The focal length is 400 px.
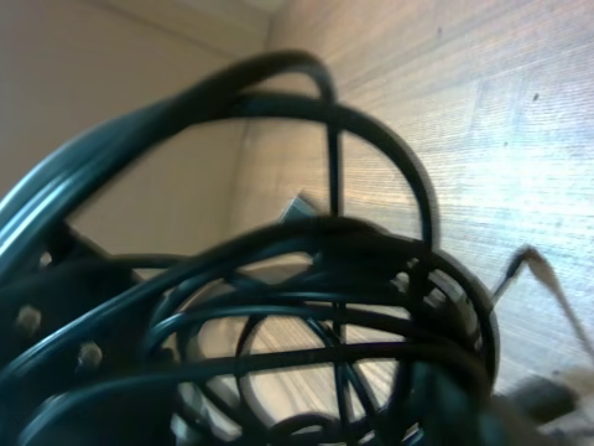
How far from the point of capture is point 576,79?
0.23m

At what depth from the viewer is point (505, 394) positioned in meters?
0.23

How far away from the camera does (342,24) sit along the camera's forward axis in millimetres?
518

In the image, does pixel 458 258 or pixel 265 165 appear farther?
pixel 265 165

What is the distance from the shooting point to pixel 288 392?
0.47 m

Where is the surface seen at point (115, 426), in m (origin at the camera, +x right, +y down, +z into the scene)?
(-0.033, 0.037, 0.073)

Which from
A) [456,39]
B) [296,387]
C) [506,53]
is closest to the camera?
[506,53]

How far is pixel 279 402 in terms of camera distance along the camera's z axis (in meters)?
0.48

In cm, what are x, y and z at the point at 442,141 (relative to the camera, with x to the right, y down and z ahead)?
(11.5, -6.4, 31.4)

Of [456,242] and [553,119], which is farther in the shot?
[456,242]

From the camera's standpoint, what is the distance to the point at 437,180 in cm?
31.1

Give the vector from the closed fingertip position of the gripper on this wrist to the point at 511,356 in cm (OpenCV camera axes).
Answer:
(12.4, 4.3, 13.5)

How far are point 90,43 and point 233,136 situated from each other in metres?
0.30

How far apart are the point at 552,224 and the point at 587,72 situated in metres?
0.09

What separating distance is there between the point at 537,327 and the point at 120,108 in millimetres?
760

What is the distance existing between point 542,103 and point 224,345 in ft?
2.00

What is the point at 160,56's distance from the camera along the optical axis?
0.78 meters

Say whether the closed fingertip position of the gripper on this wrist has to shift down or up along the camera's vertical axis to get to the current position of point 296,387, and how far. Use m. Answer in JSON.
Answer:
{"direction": "down", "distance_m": 0.150}

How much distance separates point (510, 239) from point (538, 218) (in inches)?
0.83

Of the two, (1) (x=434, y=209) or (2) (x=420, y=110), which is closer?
(1) (x=434, y=209)

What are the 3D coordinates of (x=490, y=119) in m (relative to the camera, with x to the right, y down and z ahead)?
(0.135, -0.072, 0.275)

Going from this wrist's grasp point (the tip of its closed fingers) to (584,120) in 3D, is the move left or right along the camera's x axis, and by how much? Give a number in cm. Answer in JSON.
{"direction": "right", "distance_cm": 15.7}

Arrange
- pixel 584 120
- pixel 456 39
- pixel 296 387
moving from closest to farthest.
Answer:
1. pixel 584 120
2. pixel 456 39
3. pixel 296 387

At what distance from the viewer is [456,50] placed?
31.8cm

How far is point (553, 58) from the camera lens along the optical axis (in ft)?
0.79

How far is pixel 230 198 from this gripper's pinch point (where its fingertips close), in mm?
763

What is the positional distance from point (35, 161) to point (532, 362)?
794 mm
